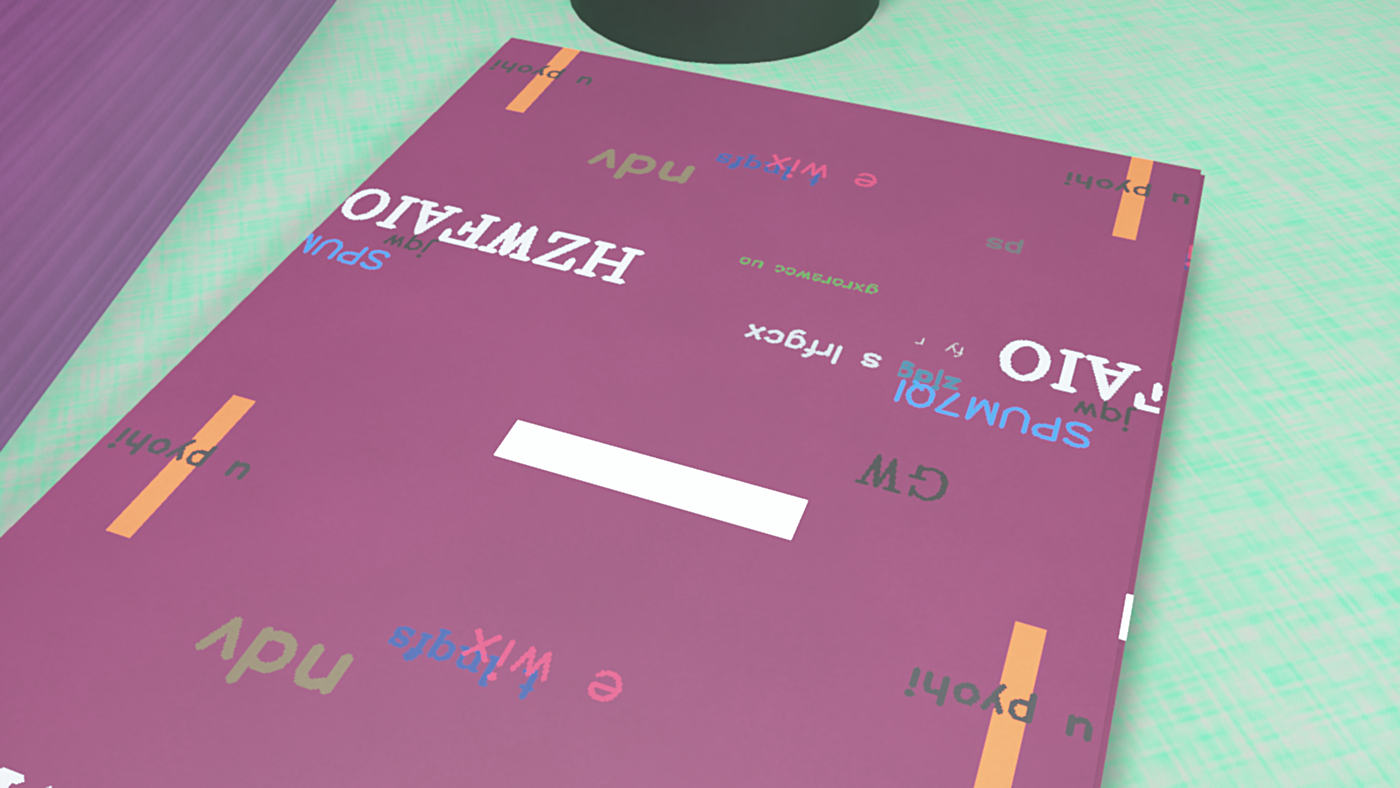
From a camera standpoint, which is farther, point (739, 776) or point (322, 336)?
point (322, 336)

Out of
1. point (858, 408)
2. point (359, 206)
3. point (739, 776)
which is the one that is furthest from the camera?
point (359, 206)

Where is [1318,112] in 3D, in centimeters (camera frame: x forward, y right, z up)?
(31.9, 15.2, 6.9)

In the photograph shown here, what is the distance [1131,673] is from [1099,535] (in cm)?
2.5

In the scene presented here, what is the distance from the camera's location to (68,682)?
17.0 centimetres

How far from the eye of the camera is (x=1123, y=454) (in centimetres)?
20.1

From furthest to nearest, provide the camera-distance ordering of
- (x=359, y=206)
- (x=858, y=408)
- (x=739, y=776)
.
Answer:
(x=359, y=206) > (x=858, y=408) > (x=739, y=776)

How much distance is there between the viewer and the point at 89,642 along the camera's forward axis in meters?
0.17

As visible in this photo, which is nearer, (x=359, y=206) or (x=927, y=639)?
(x=927, y=639)

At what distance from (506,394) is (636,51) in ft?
0.52

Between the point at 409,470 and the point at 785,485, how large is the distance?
0.188ft

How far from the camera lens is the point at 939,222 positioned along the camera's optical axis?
24.6 centimetres

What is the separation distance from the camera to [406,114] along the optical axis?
317mm

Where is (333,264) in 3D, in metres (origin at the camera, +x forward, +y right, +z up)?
(0.236, -0.066, 0.023)

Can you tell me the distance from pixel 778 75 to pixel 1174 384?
0.14 m

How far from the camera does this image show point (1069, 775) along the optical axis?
6.32 inches

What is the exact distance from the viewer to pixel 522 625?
0.580 ft

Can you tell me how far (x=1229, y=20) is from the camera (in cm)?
35.5

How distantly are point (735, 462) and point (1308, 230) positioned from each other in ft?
0.52

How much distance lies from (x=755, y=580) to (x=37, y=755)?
0.09 meters

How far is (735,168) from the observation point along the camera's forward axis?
26.0 cm

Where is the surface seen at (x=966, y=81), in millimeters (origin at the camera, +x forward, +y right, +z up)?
(330, 68, 79)
